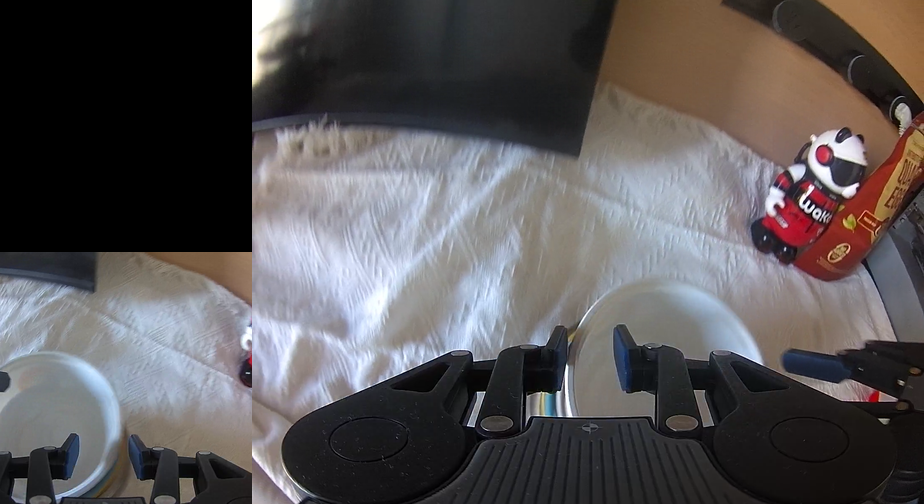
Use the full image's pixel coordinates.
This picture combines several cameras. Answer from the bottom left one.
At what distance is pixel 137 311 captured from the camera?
14.47 inches

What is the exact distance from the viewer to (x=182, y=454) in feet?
0.848

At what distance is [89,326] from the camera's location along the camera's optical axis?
346 mm

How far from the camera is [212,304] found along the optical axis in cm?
36.6

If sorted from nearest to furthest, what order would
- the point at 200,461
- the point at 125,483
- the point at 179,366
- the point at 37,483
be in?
the point at 37,483 → the point at 200,461 → the point at 125,483 → the point at 179,366

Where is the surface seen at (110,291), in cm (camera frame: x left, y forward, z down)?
(2.6, 37.4, -16.2)

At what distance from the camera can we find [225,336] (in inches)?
14.44

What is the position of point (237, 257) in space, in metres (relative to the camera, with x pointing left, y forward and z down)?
(-0.227, 0.328, -0.238)

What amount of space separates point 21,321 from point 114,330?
160mm

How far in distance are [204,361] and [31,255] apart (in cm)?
39.2

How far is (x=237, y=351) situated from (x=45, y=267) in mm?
408

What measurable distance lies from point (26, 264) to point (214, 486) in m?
0.479

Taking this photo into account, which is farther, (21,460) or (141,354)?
(141,354)

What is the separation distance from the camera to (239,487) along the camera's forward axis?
5.7 centimetres

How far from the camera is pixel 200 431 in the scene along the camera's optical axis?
27.9 centimetres

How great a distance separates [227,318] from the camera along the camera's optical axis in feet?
1.203

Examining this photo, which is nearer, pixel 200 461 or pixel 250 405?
pixel 200 461
